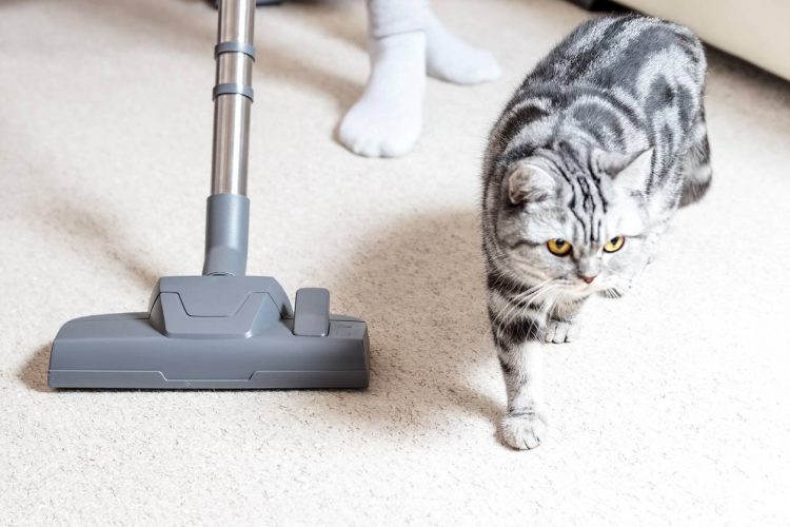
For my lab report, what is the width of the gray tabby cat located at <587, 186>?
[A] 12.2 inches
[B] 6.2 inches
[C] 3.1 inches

[B]

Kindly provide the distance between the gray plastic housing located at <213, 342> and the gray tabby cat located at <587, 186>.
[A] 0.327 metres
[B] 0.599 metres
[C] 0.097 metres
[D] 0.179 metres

[A]

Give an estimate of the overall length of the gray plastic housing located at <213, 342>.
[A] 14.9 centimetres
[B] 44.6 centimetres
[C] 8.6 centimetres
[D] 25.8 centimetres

[D]

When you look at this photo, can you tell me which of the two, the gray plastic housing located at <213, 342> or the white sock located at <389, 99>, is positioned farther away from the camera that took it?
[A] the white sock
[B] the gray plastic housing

[A]

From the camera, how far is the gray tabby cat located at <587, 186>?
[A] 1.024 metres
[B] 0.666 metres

[A]

